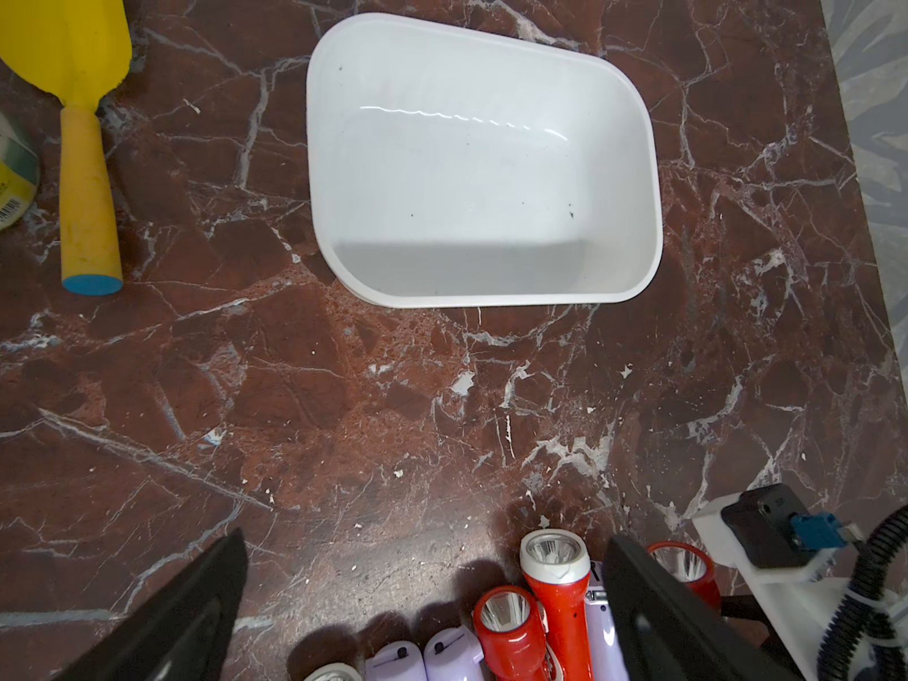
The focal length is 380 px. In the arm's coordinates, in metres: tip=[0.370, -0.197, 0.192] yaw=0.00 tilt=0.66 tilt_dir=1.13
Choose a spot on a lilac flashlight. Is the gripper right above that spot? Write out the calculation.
Lilac flashlight: at (453, 651)
Where the gripper would land: (344, 447)
Gap right in the image ~ 0.071 m
Gap up in the image ~ -0.124 m
Image right, in the arm's axes = (cos(yaw), sin(yaw)) = (cos(0.00), sin(0.00)) = (1.000, 0.000)
Image up, in the arm's axes = (-sin(yaw), cos(yaw)) = (0.000, 1.000)
Move = gap right * image right + gap up * image up = 0.071 * (1.000, 0.000) + (-0.124) * (0.000, 1.000) = (0.071, -0.124) m
Target = tip + move = (0.370, -0.197) + (0.071, -0.124) = (0.441, -0.321) m
Distance to move = sqrt(0.071**2 + (-0.124)**2) = 0.143 m
Lined up (within 0.02 m)? 0.143 >= 0.02, so no
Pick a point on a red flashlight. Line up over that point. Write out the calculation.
Red flashlight: at (511, 632)
Where the gripper would land: (344, 447)
Gap right in the image ~ 0.104 m
Gap up in the image ~ -0.110 m
Image right, in the arm's axes = (cos(yaw), sin(yaw)) = (cos(0.00), sin(0.00)) = (1.000, 0.000)
Image up, in the arm's axes = (-sin(yaw), cos(yaw)) = (0.000, 1.000)
Move = gap right * image right + gap up * image up = 0.104 * (1.000, 0.000) + (-0.110) * (0.000, 1.000) = (0.104, -0.110) m
Target = tip + move = (0.370, -0.197) + (0.104, -0.110) = (0.474, -0.307) m
Distance to move = sqrt(0.104**2 + (-0.110)**2) = 0.151 m
Already lined up (within 0.02 m)? 0.151 >= 0.02, so no
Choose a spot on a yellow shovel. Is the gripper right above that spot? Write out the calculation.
Yellow shovel: at (60, 41)
Where the gripper would land: (344, 447)
Gap right in the image ~ -0.168 m
Gap up in the image ~ 0.227 m
Image right, in the arm's axes = (cos(yaw), sin(yaw)) = (cos(0.00), sin(0.00)) = (1.000, 0.000)
Image up, in the arm's axes = (-sin(yaw), cos(yaw)) = (0.000, 1.000)
Move = gap right * image right + gap up * image up = -0.168 * (1.000, 0.000) + 0.227 * (0.000, 1.000) = (-0.168, 0.227) m
Target = tip + move = (0.370, -0.197) + (-0.168, 0.227) = (0.202, 0.030) m
Distance to move = sqrt((-0.168)**2 + 0.227**2) = 0.282 m
Lined up (within 0.02 m)? 0.282 >= 0.02, so no
